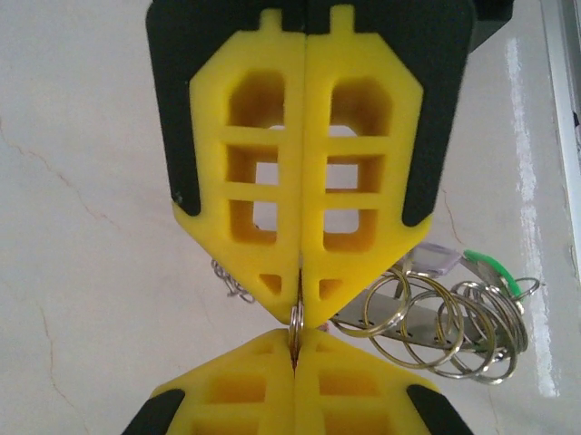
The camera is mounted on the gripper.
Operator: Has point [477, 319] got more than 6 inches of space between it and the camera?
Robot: no
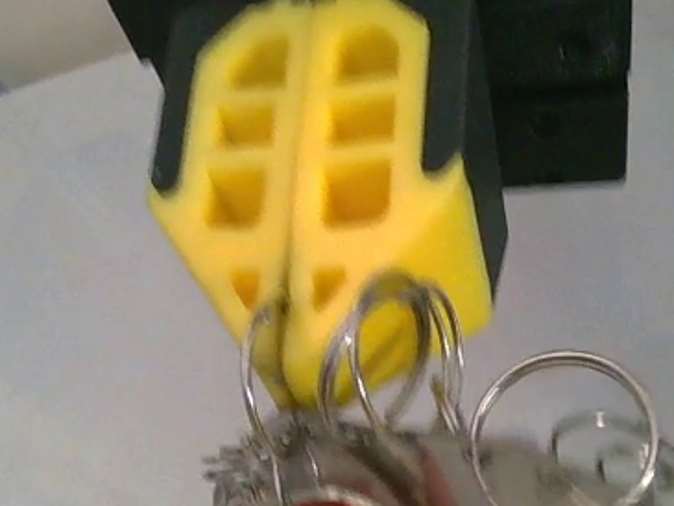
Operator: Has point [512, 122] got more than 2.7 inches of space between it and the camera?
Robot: yes
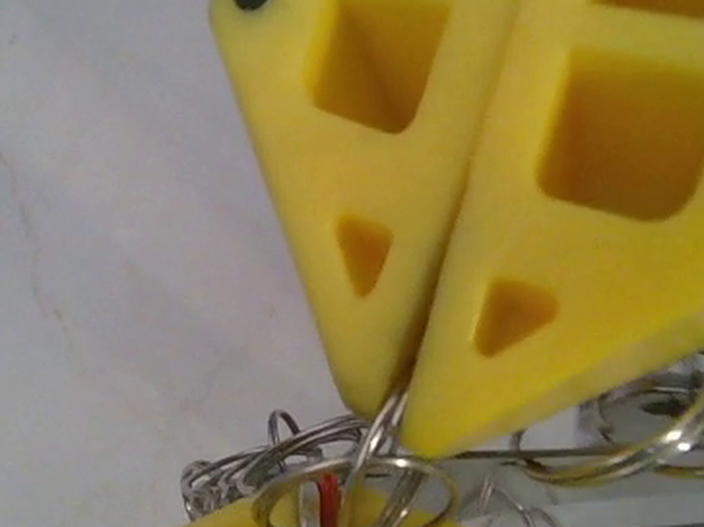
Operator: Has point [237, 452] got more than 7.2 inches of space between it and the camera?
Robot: yes
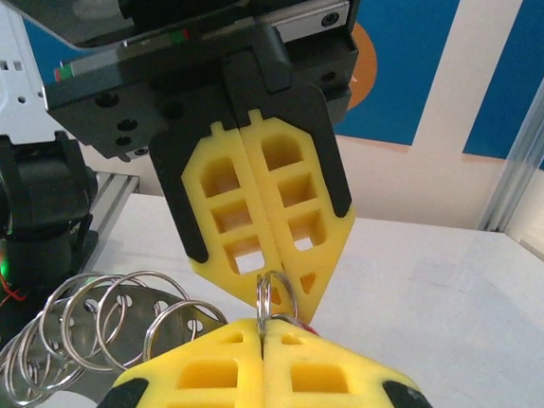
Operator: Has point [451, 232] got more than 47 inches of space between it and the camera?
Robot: no
